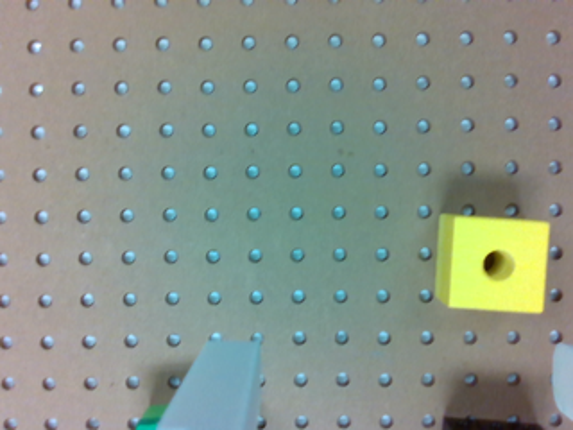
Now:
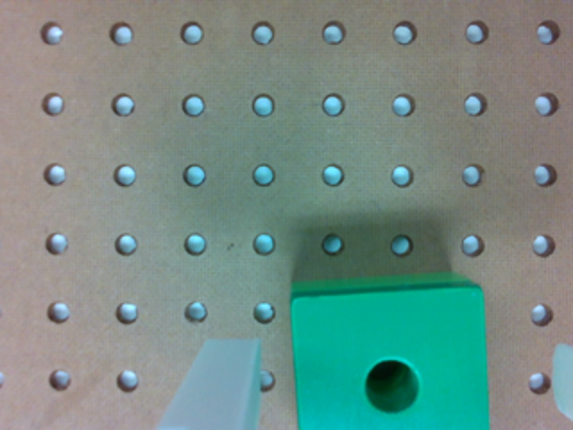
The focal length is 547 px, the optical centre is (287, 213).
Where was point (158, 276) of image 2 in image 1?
[67, 404]
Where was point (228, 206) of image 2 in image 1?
[109, 361]
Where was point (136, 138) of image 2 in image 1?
[53, 321]
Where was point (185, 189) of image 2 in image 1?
[83, 350]
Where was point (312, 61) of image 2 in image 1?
[158, 273]
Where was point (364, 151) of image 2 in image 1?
[191, 326]
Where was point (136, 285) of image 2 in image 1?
[55, 409]
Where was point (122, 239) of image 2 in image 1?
[45, 381]
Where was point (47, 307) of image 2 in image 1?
[2, 422]
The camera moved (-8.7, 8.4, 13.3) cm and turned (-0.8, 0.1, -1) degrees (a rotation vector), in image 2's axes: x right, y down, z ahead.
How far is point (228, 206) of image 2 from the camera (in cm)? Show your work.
Match in image 1: (109, 361)
Lens distortion: small
Without the rotation = (109, 361) rotated by (0.8, -0.1, 1) degrees = (106, 350)
Disparity in y = 350 - 206 = 144 px
Pixels from centre = 350 - 213 = 137 px
Depth = (focal length * move down - pixels from centre * move ahead) / disparity = (547 * 8.4 - 137 * 13.3) / 144 = (4594.8 - 1822.1) / 144 = 2772.7 / 144 = 19.3 cm
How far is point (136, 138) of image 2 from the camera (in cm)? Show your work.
Match in image 1: (53, 321)
Lens distortion: small
Without the rotation = (53, 321) rotated by (0.8, -0.1, 1) degrees = (51, 309)
Disparity in y = 309 - 138 = 171 px
Pixels from centre = 309 - 213 = 96 px
Depth = (focal length * move down - pixels from centre * move ahead) / disparity = (547 * 8.4 - 96 * 13.3) / 171 = (4594.8 - 1276.8) / 171 = 3318 / 171 = 19.4 cm
